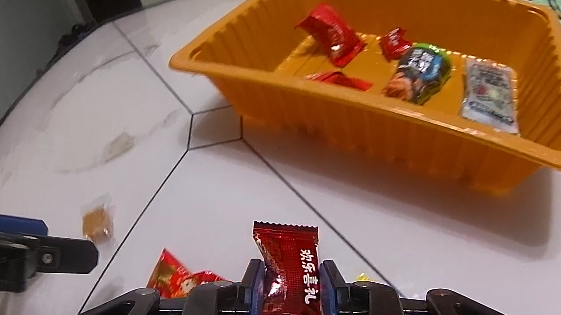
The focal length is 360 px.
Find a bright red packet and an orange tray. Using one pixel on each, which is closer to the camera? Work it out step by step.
Bright red packet: at (335, 75), depth ≈ 26.0 cm
Orange tray: at (254, 53), depth ≈ 29.7 cm
Compare the depths: 26.0 < 29.7
Closer: bright red packet
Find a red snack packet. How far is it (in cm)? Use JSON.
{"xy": [288, 248], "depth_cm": 14.0}
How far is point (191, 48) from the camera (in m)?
0.245
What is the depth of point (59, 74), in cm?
43.6
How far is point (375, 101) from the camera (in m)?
0.177
